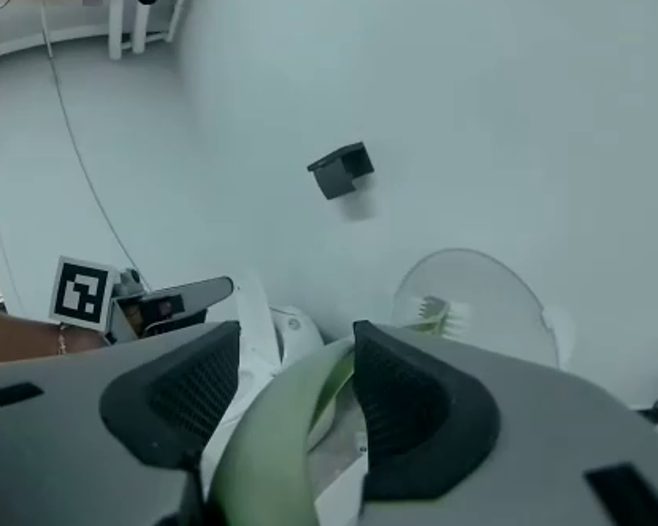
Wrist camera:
Check whether the distance from the camera to the spot at pixel (451, 15) is below 80 centimetres.
yes
Find the distance between the spot at pixel (151, 60) and the camera. In centimetres, please. Write numbers in words.
one hundred three centimetres
Distance of the spot at pixel (368, 403) from the lens in centimetres? Write numbers in words.
eleven centimetres
So how far away from us is the spot at pixel (87, 194) in this picture in centimetres? Write numbers in words.
ninety-three centimetres
Give me the depth of the spot at pixel (327, 24). In centimetres, please. Write numbers in words.
fifty-one centimetres
